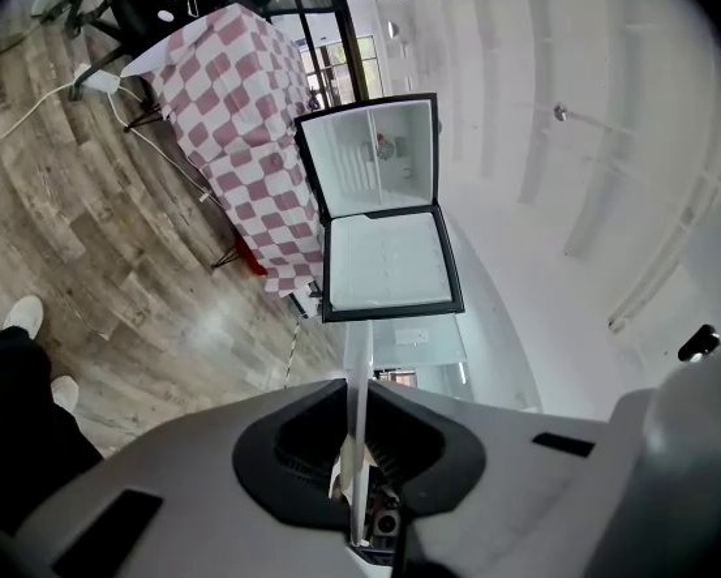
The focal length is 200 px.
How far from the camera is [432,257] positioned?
25.17 inches

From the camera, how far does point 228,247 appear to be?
3.709 ft

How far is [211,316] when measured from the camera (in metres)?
0.96

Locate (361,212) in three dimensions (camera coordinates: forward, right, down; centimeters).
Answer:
(75.7, 0.6, -30.9)

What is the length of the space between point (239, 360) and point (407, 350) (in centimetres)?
316.9

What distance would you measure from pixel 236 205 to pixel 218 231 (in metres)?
0.59

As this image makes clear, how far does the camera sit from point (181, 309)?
2.533ft

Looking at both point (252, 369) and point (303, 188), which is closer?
point (303, 188)

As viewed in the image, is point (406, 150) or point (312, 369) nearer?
point (406, 150)

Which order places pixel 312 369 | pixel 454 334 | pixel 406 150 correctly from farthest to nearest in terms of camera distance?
pixel 454 334 → pixel 312 369 → pixel 406 150

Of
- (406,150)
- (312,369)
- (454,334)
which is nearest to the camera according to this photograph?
(406,150)

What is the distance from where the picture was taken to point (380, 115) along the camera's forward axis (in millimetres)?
631

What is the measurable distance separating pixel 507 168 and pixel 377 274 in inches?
162.09

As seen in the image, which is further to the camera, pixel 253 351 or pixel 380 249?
pixel 253 351

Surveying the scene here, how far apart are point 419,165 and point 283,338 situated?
1.69 m

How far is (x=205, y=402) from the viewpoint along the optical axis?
80.2 cm

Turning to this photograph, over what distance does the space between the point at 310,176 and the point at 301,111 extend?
11.63 inches

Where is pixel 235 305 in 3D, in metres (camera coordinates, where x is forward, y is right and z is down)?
(1.169, -0.829, 0.115)

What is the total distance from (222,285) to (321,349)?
1.71 m

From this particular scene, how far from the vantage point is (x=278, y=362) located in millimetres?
1574

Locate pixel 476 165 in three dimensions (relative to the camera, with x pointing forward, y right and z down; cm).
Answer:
(359.3, 259.6, -274.0)

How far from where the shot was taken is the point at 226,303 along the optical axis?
108.6cm

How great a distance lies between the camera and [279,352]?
161.1 centimetres
